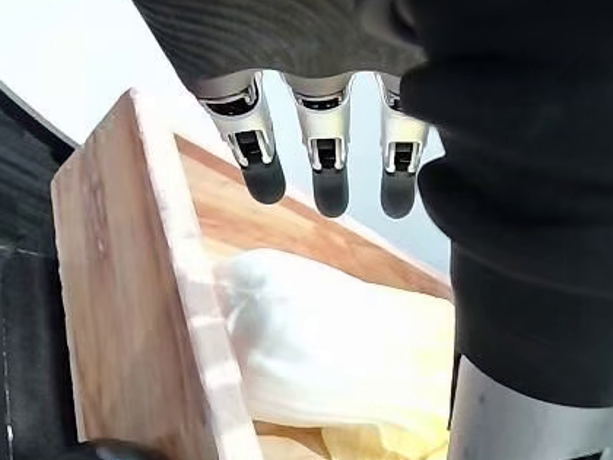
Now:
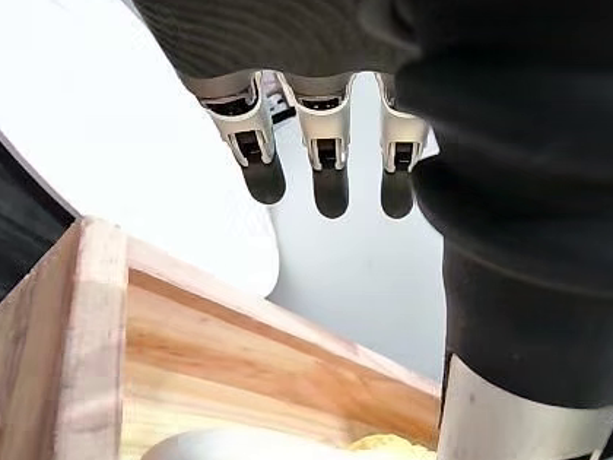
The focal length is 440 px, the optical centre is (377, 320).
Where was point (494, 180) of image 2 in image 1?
on the gripper
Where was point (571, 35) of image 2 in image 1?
on the gripper
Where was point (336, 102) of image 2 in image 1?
on the gripper
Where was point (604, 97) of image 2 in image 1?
on the gripper
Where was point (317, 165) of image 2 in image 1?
on the gripper
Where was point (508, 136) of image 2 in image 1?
on the gripper
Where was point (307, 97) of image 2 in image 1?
on the gripper
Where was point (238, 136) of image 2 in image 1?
on the gripper
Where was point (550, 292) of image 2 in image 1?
on the gripper
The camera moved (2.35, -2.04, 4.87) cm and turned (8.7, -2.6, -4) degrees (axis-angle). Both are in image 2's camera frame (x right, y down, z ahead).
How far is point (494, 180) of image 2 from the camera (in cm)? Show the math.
Match in image 1: it moves with the camera, so can't triangulate
Depth ≈ 5.6 cm
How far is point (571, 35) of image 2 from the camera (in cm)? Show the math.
Match in image 1: it moves with the camera, so can't triangulate
Depth ≈ 4.5 cm
